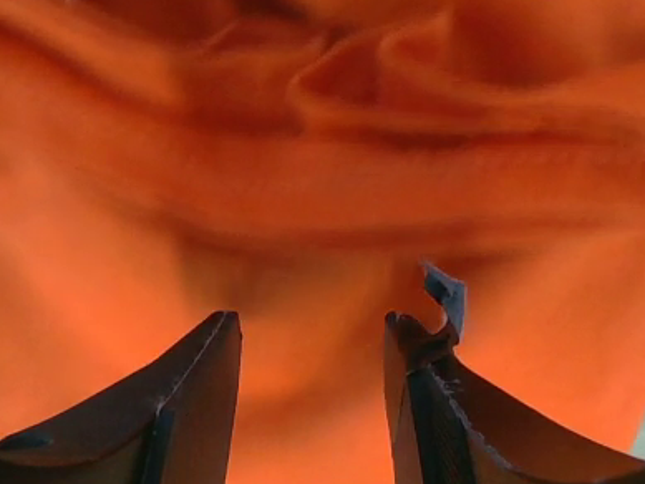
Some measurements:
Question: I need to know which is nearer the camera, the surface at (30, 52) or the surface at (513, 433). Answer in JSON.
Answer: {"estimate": "surface at (513, 433)"}

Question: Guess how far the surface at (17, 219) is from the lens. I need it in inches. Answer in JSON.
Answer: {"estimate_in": 6.7}

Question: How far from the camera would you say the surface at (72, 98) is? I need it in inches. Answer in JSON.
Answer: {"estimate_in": 5.9}

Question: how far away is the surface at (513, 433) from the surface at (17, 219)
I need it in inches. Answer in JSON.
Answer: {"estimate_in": 5.5}

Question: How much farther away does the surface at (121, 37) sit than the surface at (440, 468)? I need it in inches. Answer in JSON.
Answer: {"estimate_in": 2.2}

